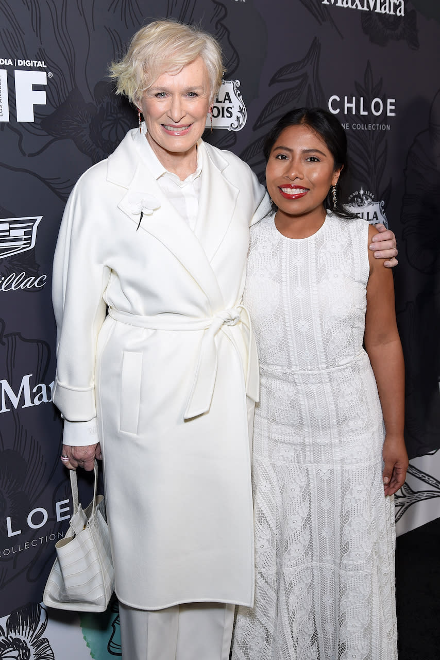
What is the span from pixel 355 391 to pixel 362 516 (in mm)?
350

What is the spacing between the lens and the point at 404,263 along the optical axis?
275cm

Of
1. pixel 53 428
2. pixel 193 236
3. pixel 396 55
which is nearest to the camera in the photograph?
pixel 193 236

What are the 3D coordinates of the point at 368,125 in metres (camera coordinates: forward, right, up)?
(2.50, 0.56, 0.78)

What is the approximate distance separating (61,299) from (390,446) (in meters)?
1.03

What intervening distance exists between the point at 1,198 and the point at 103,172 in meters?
0.32

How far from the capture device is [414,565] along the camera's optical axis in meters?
2.76

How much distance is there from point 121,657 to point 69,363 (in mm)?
1084

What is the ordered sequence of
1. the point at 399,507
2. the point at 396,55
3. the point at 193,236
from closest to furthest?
1. the point at 193,236
2. the point at 396,55
3. the point at 399,507

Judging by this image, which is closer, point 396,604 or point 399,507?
point 396,604

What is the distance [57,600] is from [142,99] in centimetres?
141

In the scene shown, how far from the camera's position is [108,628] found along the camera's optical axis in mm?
2240

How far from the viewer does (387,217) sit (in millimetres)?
2654

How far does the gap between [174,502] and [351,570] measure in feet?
1.82

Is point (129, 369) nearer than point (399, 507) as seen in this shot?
Yes

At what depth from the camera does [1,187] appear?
1767mm

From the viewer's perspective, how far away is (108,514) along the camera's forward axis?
1822mm

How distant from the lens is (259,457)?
190 centimetres

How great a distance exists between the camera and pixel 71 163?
6.12ft

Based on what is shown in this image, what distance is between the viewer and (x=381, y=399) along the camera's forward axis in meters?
1.96

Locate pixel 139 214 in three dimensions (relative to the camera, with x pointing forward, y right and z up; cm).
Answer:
(162, -20, 29)

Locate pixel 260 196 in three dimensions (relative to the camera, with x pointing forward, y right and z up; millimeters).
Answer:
(1985, 122, 404)

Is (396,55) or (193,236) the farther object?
(396,55)
